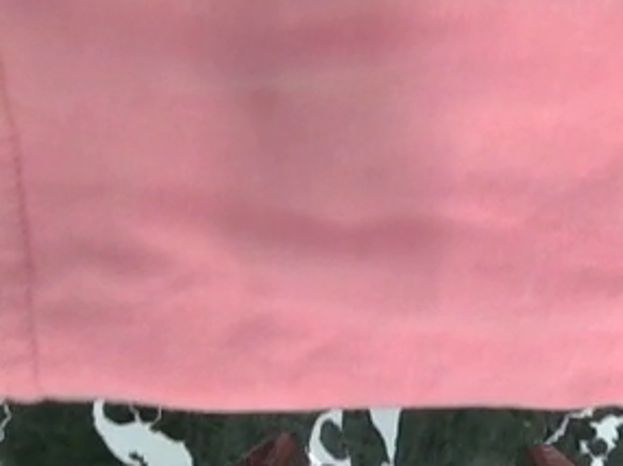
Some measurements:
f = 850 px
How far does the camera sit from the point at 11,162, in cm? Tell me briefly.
The range from the camera to the point at 11,162 is 16.8 centimetres.
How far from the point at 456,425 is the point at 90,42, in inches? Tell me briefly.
The distance from the point at 90,42 to the point at 456,425 is 5.2 inches.
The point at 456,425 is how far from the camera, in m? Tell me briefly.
In camera coordinates, the point at 456,425 has a depth of 0.226 metres.
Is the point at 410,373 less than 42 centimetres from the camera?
yes
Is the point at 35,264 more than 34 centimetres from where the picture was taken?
no
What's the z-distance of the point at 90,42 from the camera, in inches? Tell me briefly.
The z-distance from the camera to the point at 90,42 is 6.3 inches.
